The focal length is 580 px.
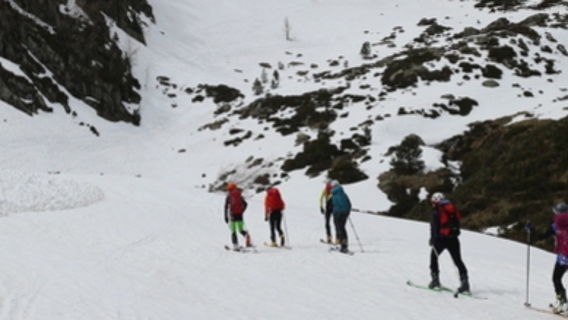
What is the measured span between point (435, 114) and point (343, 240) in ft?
95.9

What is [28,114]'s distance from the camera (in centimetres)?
5739

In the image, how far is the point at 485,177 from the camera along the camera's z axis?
2944 cm

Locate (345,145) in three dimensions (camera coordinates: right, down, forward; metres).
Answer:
(4.60, -1.08, 42.24)

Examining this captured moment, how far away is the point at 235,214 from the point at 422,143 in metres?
23.3

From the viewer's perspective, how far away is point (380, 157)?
3803 centimetres

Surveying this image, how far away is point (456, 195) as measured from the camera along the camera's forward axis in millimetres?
29391

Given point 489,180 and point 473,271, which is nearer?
point 473,271

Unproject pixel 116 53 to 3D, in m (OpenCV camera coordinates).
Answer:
(-20.37, -13.07, 71.88)

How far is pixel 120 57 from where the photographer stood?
71467 mm

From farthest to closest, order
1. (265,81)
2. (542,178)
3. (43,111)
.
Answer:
(265,81), (43,111), (542,178)

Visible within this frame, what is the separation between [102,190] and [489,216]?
871 inches

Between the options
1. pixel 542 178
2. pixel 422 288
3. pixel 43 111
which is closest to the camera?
pixel 422 288

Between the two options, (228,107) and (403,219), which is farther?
(228,107)

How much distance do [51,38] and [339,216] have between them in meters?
59.7

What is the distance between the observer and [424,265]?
54.0 feet

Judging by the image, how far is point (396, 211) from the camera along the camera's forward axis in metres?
31.0

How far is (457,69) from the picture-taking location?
54.0 m

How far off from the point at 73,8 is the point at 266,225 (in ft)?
197

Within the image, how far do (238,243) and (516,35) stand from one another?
169 feet

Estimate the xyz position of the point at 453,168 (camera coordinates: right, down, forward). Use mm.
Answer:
(10261, 531, 34124)

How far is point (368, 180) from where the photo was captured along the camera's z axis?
35251 mm
